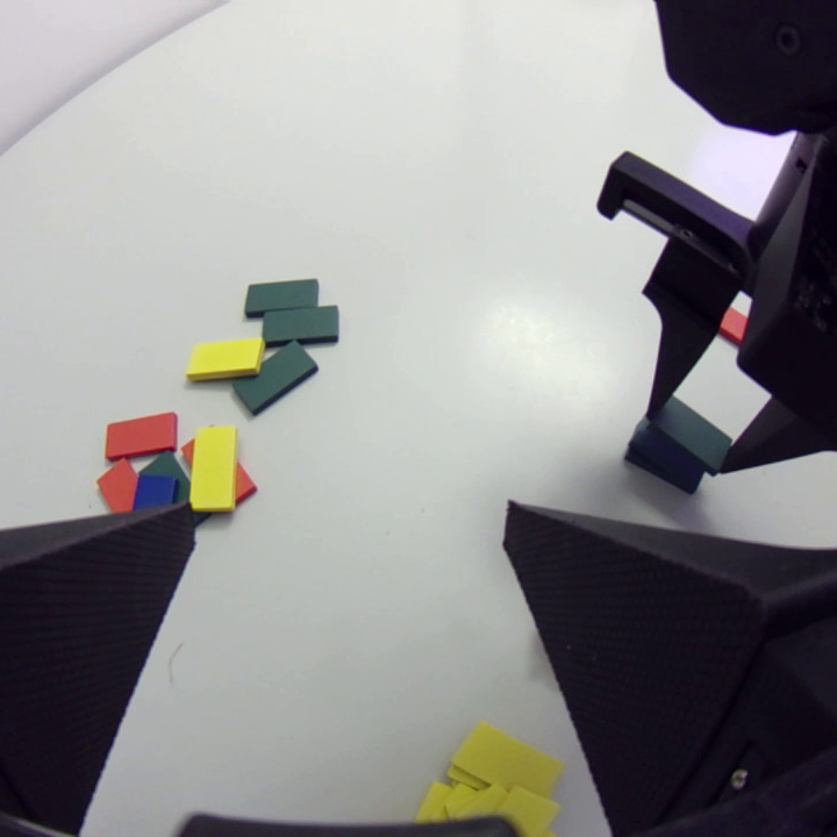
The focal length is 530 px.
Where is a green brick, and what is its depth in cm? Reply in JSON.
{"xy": [278, 294], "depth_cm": 30.1}
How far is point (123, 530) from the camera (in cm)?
8.2
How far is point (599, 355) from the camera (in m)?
0.260
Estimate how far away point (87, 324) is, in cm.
32.0
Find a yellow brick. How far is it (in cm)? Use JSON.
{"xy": [226, 358], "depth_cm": 27.7}
